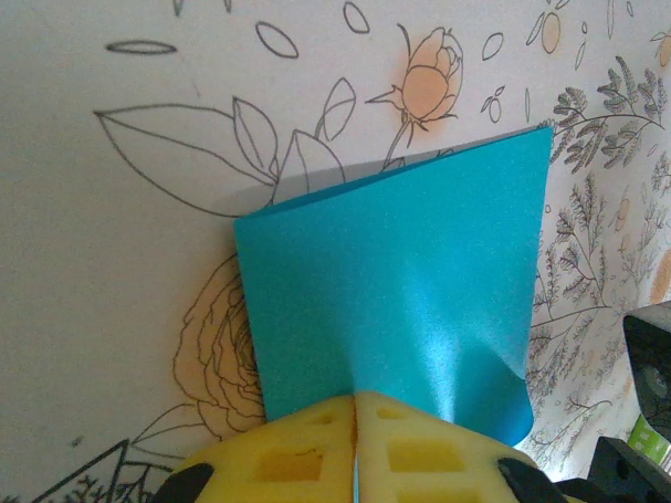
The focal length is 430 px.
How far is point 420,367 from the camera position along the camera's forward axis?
0.341ft

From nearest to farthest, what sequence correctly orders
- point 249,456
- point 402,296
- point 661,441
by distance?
1. point 249,456
2. point 402,296
3. point 661,441

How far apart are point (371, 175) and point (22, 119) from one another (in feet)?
0.17

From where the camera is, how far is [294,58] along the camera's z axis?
6.5 centimetres

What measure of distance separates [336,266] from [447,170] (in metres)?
0.03

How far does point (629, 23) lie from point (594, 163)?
43 millimetres

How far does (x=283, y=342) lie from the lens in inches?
2.97

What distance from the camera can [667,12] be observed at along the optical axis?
149mm

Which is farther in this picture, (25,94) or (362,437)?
(362,437)

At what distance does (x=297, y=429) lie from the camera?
0.07 metres

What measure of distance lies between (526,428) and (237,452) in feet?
0.43

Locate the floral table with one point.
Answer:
[122,266]

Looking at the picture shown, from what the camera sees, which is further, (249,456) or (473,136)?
(473,136)

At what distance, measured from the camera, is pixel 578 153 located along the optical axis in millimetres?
133

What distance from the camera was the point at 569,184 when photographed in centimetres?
13.5

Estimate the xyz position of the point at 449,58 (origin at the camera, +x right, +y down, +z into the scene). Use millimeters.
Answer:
(23, -39, 86)

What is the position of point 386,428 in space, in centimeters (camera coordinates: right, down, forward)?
(0.9, 3.0, 7.3)

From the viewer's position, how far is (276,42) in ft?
0.20
